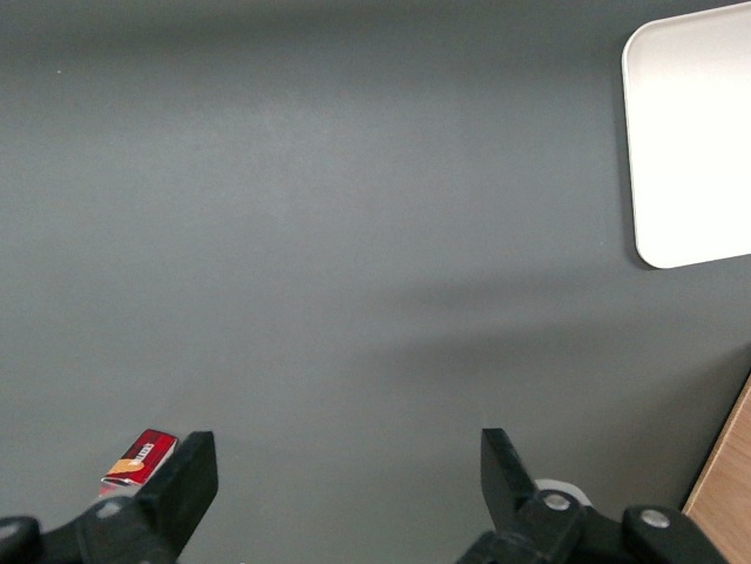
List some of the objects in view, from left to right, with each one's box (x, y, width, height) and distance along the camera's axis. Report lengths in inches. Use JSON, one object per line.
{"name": "small red box", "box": [100, 429, 77, 67], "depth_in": 21.5}
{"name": "white tray", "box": [623, 2, 128, 266], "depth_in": 19.4}

